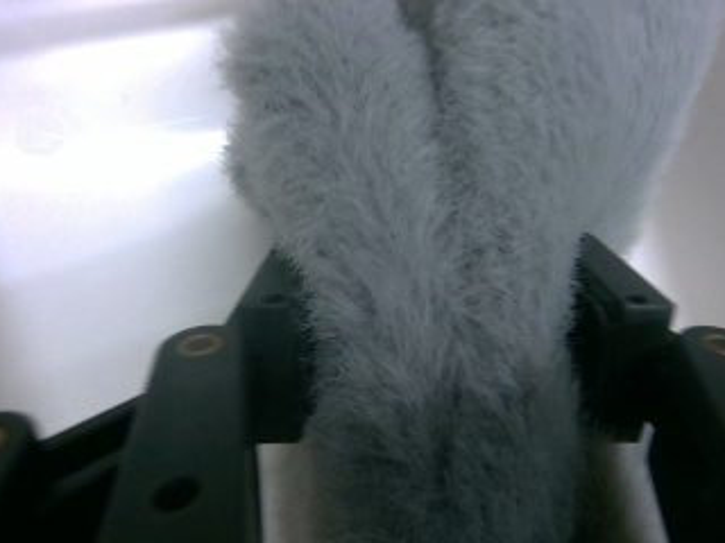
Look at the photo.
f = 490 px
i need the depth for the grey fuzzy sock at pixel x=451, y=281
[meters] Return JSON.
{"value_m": 0.080}
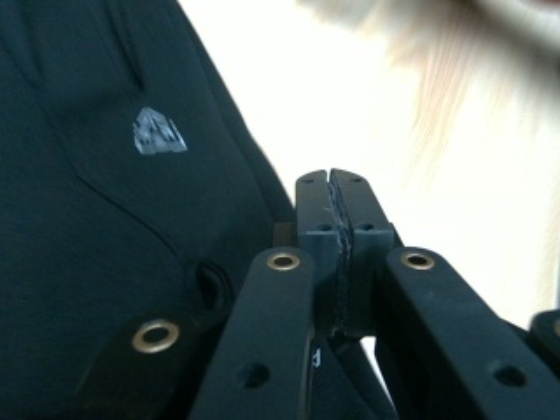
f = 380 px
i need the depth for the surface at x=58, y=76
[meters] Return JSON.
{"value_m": 0.148}
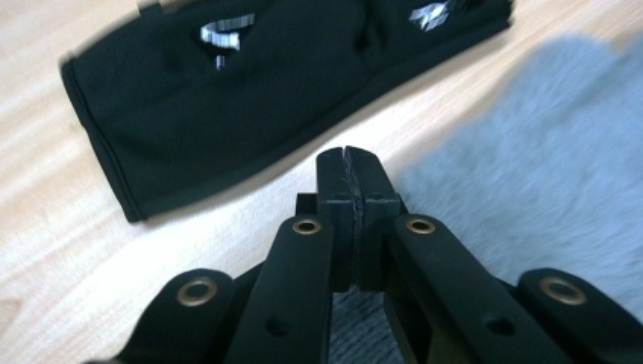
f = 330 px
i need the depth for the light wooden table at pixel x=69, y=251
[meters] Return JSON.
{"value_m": 0.130}
